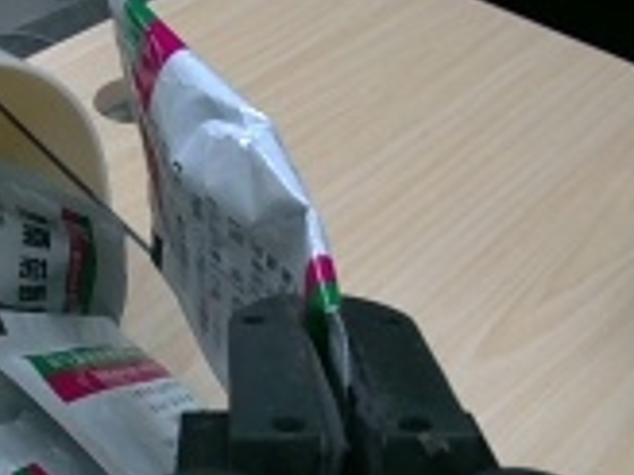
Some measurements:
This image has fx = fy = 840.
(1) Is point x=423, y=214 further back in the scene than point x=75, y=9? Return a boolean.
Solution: False
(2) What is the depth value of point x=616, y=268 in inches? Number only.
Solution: 17.1
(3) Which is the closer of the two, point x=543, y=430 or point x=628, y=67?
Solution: point x=543, y=430
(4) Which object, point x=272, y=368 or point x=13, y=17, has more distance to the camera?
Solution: point x=13, y=17
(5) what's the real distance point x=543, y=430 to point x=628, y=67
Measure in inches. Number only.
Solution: 12.0
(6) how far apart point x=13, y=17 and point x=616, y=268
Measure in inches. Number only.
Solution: 63.3
